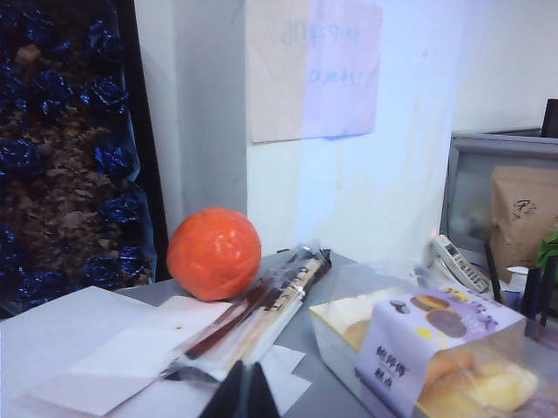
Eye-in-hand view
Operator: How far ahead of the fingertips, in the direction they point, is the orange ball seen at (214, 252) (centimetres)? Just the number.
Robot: 18.3
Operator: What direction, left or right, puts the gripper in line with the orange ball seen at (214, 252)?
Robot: left
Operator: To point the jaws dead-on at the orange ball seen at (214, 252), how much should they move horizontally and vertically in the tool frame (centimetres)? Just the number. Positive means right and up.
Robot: [-4.8, -9.6]
